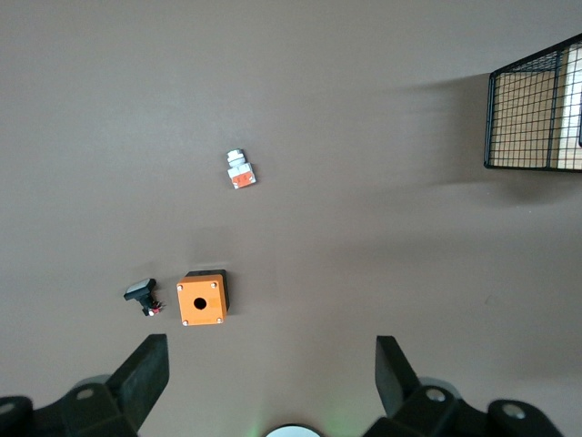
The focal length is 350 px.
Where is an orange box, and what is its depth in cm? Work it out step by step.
Position in the image: (203, 290)
Endpoints: (178, 300), (227, 295)
Size in pixels = sqrt((227 - 178)^2 + (300 - 295)^2) = 49 px
Physical size: about 8.2 cm
Distance = focal length * physical size / size in pixels = 350 * 8.2 / 49 = 58.6 cm
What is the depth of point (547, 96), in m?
0.552
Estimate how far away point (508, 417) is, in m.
0.094
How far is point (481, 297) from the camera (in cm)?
65.8
